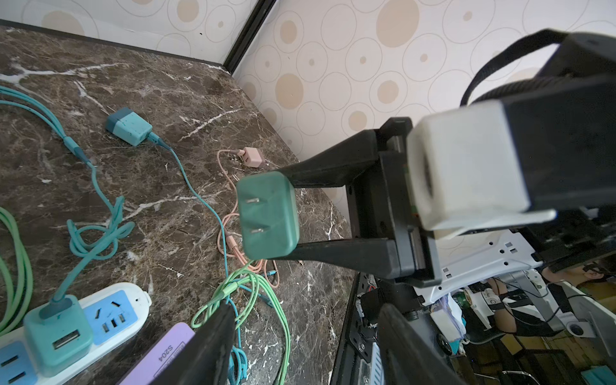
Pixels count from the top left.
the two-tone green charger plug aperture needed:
2.9 centimetres
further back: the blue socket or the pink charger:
The pink charger
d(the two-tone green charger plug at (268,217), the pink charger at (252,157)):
41.8 centimetres
